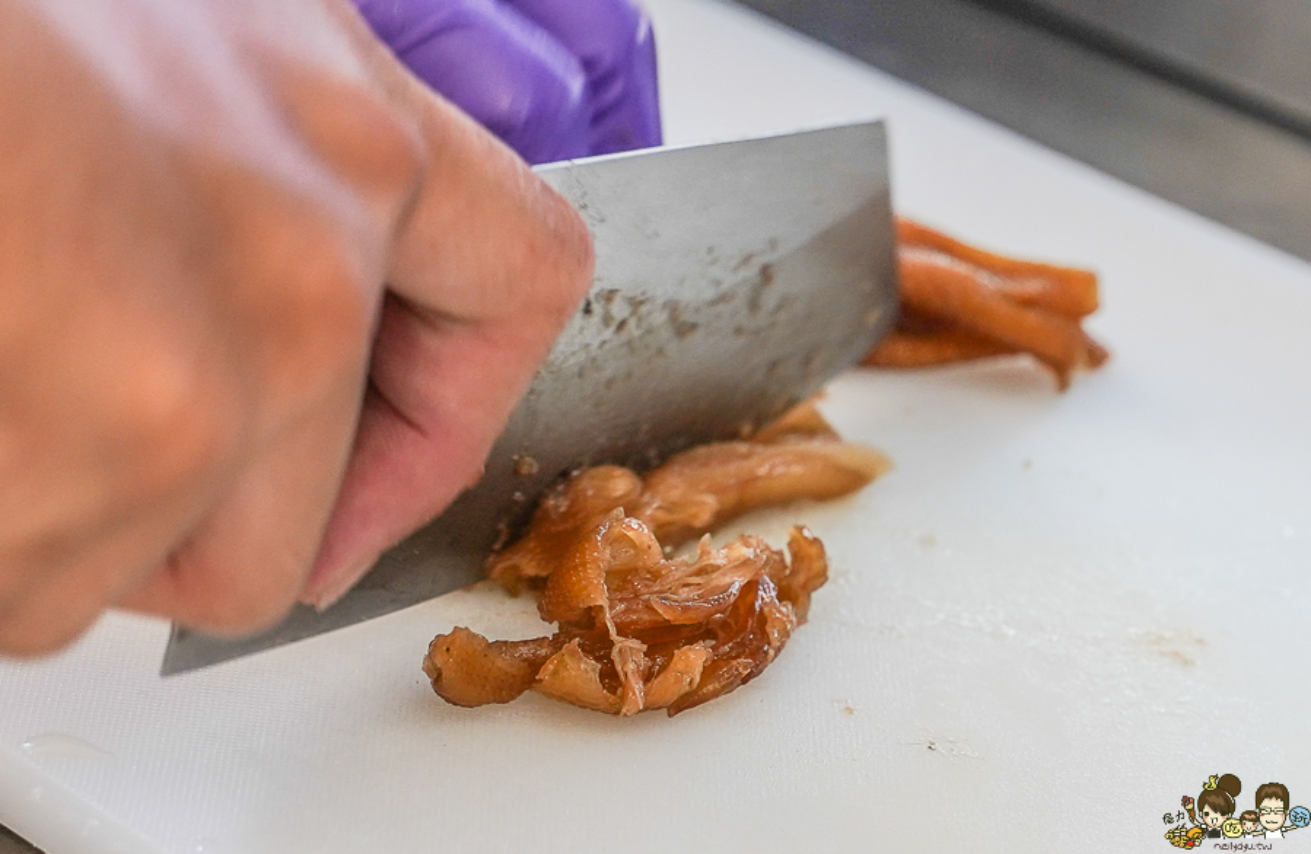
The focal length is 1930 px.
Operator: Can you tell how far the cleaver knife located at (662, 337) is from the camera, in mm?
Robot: Around 385 mm
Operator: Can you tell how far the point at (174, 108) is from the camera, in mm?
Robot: Around 218 mm
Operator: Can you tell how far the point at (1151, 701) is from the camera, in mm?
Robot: Around 365 mm
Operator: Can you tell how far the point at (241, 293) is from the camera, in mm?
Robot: Around 223 mm
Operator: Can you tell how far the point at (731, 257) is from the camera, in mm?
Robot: Around 396 mm
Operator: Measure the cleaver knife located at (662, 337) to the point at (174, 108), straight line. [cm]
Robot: Around 17.7 cm
